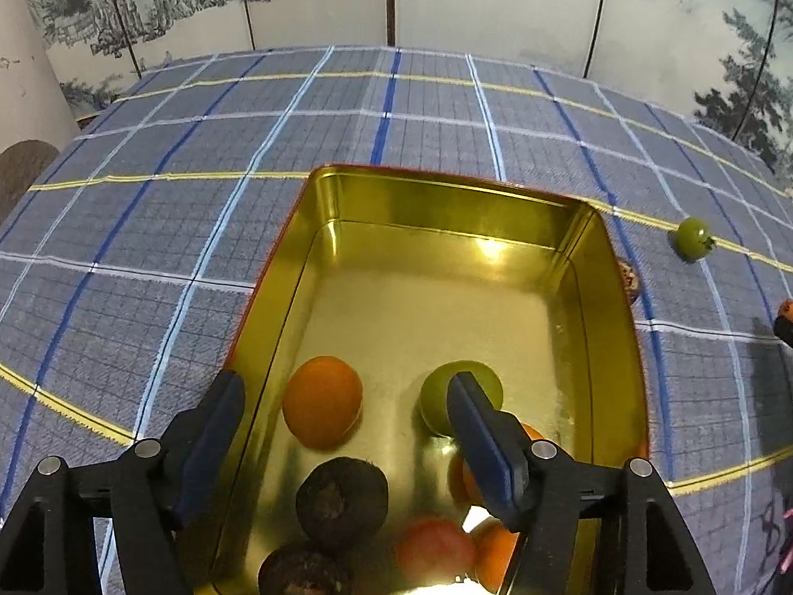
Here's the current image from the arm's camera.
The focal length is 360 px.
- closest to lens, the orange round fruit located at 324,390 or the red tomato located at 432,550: red tomato
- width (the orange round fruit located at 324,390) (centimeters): 3.3
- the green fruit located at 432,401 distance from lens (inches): 5.8
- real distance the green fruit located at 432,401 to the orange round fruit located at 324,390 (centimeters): 4.7
